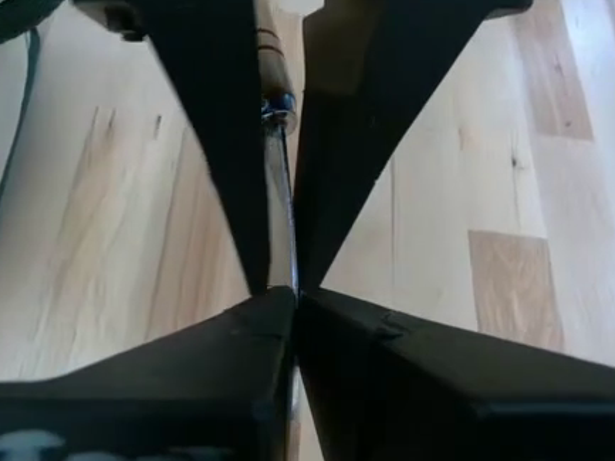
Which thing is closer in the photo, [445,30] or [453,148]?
[445,30]

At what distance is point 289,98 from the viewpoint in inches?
4.23

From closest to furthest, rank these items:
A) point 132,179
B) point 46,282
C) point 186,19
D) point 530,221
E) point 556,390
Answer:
1. point 556,390
2. point 186,19
3. point 46,282
4. point 132,179
5. point 530,221

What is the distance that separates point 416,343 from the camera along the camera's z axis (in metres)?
0.063

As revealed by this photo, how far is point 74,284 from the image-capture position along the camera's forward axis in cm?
21.1

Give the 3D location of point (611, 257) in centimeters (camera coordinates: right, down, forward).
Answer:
(16.8, 1.5, 27.6)

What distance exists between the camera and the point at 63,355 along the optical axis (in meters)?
0.197

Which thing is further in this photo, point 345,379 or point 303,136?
point 303,136

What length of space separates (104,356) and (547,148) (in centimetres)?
28.1

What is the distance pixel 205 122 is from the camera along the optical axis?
3.38 inches

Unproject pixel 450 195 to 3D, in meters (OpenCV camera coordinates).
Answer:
(0.080, -0.020, 0.273)

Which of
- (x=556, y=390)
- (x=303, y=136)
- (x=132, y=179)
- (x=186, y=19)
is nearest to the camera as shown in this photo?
(x=556, y=390)

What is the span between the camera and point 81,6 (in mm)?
72

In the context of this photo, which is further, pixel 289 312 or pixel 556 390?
pixel 289 312

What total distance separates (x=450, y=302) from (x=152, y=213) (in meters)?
0.161

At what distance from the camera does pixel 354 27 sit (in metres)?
0.092

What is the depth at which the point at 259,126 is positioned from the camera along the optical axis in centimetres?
8.8

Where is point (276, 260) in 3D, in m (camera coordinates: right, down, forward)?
(-0.008, 0.007, 0.108)

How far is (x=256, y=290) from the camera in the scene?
112mm

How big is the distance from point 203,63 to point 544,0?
14.35 inches

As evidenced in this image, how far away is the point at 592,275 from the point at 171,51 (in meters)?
0.268

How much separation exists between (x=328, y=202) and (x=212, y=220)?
5.71 inches
